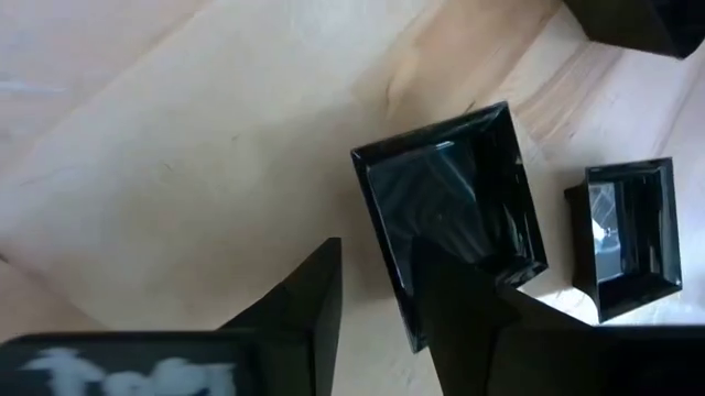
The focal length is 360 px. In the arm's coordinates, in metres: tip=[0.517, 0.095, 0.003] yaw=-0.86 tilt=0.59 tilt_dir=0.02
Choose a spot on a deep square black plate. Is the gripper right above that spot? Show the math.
Deep square black plate: at (657, 26)
Spot straight below the gripper: (384, 257)
Gap right in the picture ~ 0.100 m
Gap up in the picture ~ 0.082 m
Picture right, in the arm's axes = (cos(yaw), sin(yaw)) = (cos(-0.86), sin(-0.86)) = (0.652, -0.758)
Picture up, in the arm's axes = (-sin(yaw), cos(yaw)) = (0.758, 0.652)
Move = gap right * picture right + gap up * picture up = 0.100 * (0.652, -0.758) + 0.082 * (0.758, 0.652) = (0.127, -0.022) m
Goal = tip + move = (0.517, 0.095) + (0.127, -0.022) = (0.644, 0.073) m
Length of the move = sqrt(0.127**2 + (-0.022)**2) = 0.129 m
Lined up (within 0.02 m)? 0.129 >= 0.02, so no
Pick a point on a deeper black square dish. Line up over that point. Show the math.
Deeper black square dish: at (442, 175)
Spot straight below the gripper: (384, 257)
Gap right in the picture ~ 0.024 m
Gap up in the picture ~ 0.027 m
Picture right, in the arm's axes = (cos(yaw), sin(yaw)) = (cos(-0.86), sin(-0.86)) = (0.652, -0.758)
Picture up, in the arm's axes = (-sin(yaw), cos(yaw)) = (0.758, 0.652)
Move = gap right * picture right + gap up * picture up = 0.024 * (0.652, -0.758) + 0.027 * (0.758, 0.652) = (0.036, -0.001) m
Goal = tip + move = (0.517, 0.095) + (0.036, -0.001) = (0.553, 0.094) m
Length of the move = sqrt(0.036**2 + (-0.001)**2) = 0.036 m
Lined up to begin with (within 0.02 m)? 0.036 >= 0.02, so no
